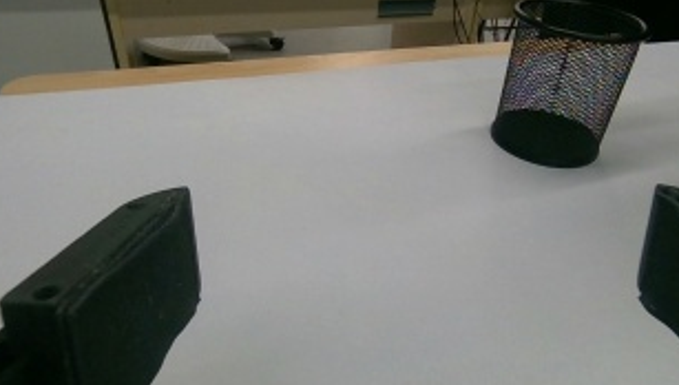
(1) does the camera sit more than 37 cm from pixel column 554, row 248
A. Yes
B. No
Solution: B
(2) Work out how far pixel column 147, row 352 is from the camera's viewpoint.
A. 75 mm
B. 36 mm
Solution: A
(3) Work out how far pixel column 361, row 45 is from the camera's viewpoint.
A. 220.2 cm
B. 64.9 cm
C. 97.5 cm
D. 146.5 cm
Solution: A
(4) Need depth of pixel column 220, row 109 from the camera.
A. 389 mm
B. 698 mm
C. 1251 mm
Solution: A
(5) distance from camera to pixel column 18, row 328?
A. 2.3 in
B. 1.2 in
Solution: A
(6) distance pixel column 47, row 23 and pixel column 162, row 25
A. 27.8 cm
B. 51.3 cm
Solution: A
